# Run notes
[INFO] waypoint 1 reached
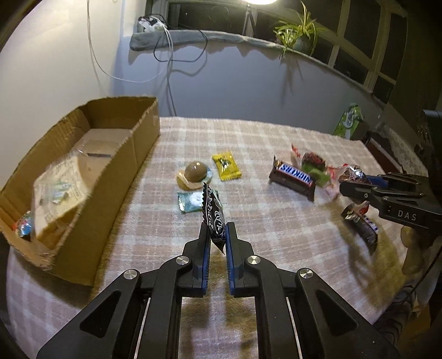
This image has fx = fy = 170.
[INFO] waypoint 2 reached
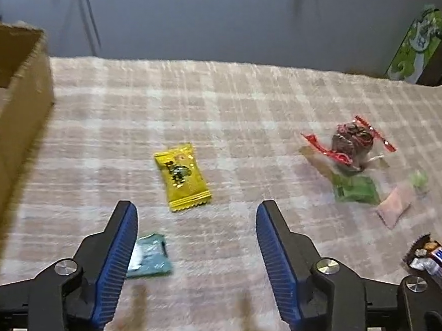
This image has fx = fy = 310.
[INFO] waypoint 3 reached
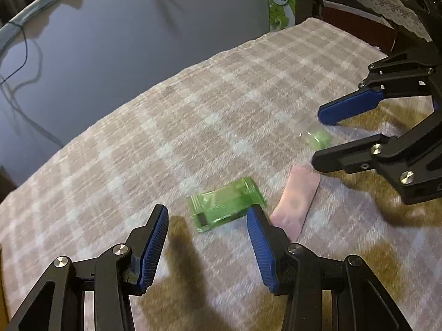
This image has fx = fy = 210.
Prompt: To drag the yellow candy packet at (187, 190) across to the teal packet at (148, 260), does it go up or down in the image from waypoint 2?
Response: down

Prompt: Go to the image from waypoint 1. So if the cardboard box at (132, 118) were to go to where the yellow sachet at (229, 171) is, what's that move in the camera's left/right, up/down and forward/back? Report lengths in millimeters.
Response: right by 159 millimeters, down by 93 millimeters, back by 31 millimeters

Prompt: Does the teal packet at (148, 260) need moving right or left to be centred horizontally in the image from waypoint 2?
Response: right

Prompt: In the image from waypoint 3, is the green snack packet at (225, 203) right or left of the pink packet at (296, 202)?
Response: left

